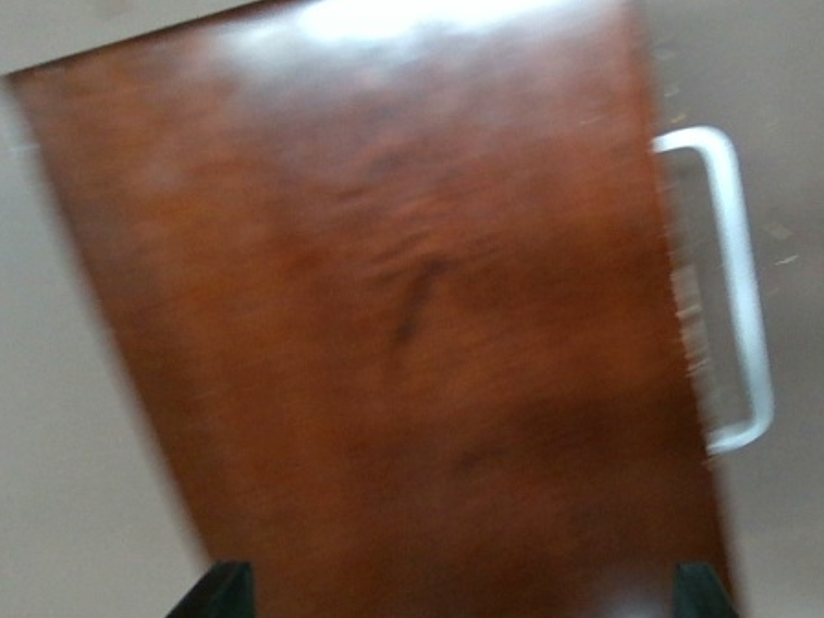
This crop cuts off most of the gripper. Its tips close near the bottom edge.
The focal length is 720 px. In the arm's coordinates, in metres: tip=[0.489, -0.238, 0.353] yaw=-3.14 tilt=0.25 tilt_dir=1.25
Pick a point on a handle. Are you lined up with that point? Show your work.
Handle: pixel (732, 286)
Going straight down, the gripper lands at: (512, 349)
Error right in the picture ≈ 0.140 m
Error up in the picture ≈ -0.029 m, ignoring height (the point only appears above the landing spot because of the viewpoint)
Picture right, in the arm's axes = (cos(yaw), sin(yaw)) = (cos(-3.14), sin(-3.14)) = (-1.000, -0.002)
Picture up, in the arm's axes = (-sin(yaw), cos(yaw)) = (0.002, -1.000)
Move = error right × picture right + error up × picture up = 0.140 × (-1.000, -0.002) + (-0.029) × (0.002, -1.000) = (-0.140, 0.029) m
New position = tip + move = (0.489, -0.238) + (-0.140, 0.029) = (0.349, -0.209) m
Distance to move = √((-0.140)² + 0.029²) = 0.143 m
Lined up (within 0.02 m)? 0.143 ≥ 0.02, so no
